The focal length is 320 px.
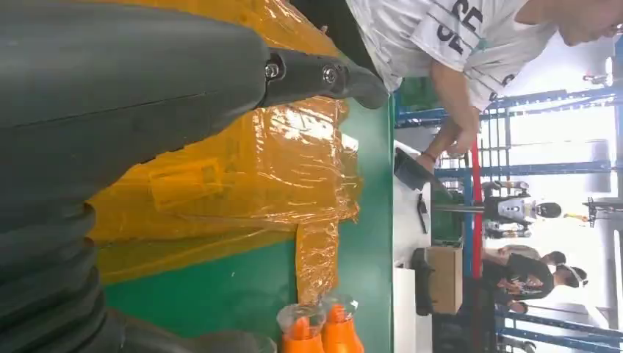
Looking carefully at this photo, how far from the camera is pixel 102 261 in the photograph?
0.764 ft

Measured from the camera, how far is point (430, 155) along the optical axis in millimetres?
1007

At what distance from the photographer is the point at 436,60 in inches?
33.13

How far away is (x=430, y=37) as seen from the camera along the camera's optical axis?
0.80 m

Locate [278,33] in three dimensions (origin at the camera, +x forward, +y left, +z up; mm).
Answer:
(427, 51, 197)

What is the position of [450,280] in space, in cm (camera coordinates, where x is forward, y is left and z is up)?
(97.1, -41.8, -32.0)

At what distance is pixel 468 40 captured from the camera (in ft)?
2.60

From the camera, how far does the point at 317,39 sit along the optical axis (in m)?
0.49

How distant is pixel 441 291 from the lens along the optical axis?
961 millimetres

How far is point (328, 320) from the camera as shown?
0.45m

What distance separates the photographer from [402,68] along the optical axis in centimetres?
92.9
